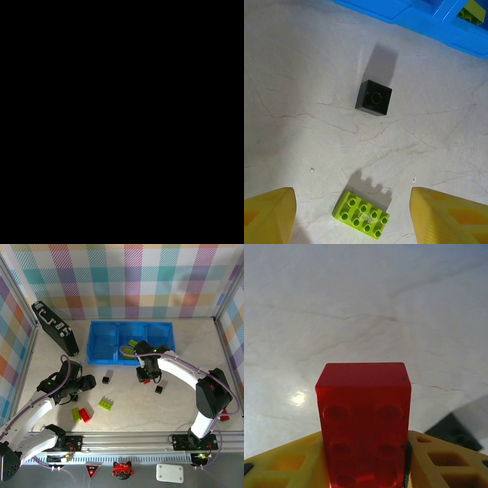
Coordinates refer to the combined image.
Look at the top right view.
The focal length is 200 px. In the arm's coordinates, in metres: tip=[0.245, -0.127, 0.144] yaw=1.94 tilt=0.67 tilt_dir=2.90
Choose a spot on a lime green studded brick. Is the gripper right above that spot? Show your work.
Lime green studded brick: at (361, 215)
Going straight down, the gripper lands at: (302, 165)
Error right in the image ≈ 0.063 m
Error up in the image ≈ -0.058 m
Image right, in the arm's axes = (cos(yaw), sin(yaw)) = (cos(1.94), sin(1.94)) = (-0.361, 0.933)
Image up, in the arm's axes = (-sin(yaw), cos(yaw)) = (-0.933, -0.361)
Move = error right × image right + error up × image up = 0.063 × (-0.361, 0.933) + (-0.058) × (-0.933, -0.361) = (0.031, 0.080) m
Goal = tip + move = (0.245, -0.127) + (0.031, 0.080) = (0.276, -0.047) m
Length of the move = √(0.031² + 0.080²) = 0.086 m
Lined up (within 0.02 m)? 0.086 ≥ 0.02, so no
